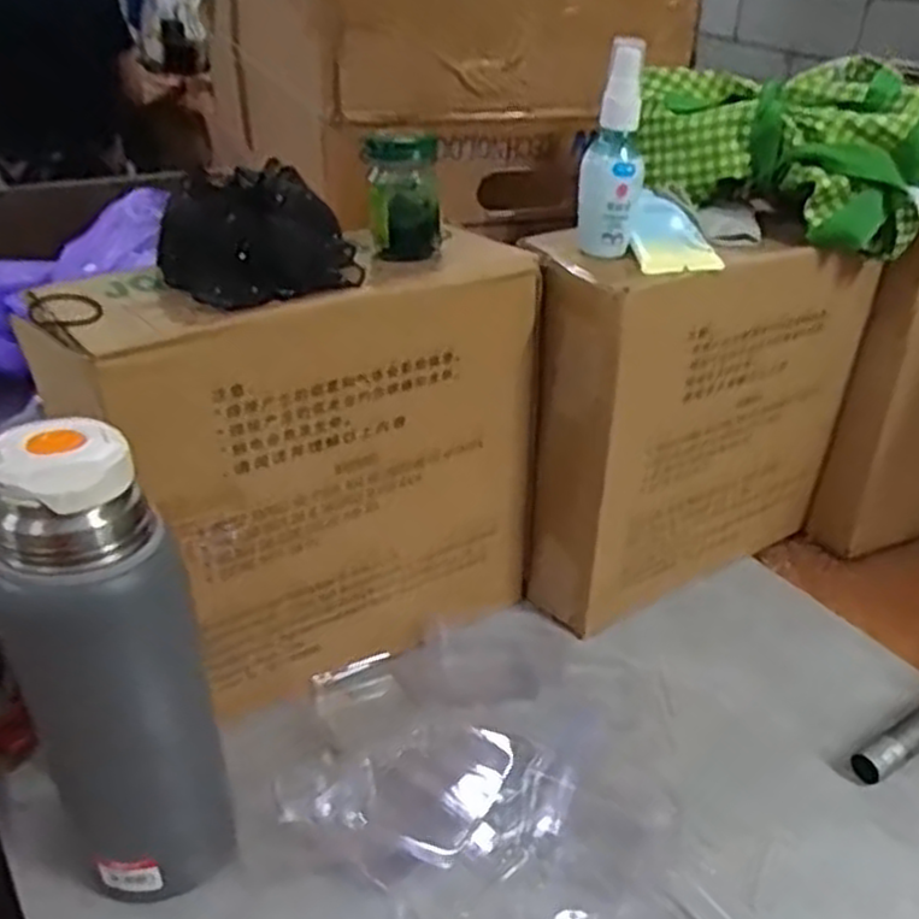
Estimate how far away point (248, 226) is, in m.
0.47
